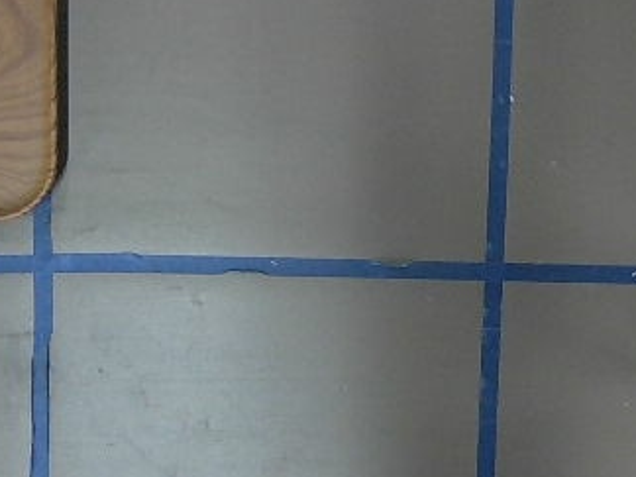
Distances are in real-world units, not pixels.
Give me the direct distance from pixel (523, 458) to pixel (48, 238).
28.2 cm
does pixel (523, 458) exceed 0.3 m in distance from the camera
Yes
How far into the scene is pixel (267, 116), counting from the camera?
47.9 cm
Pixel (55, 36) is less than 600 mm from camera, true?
Yes
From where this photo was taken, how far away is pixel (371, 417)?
49.5 cm
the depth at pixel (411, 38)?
47.7 cm
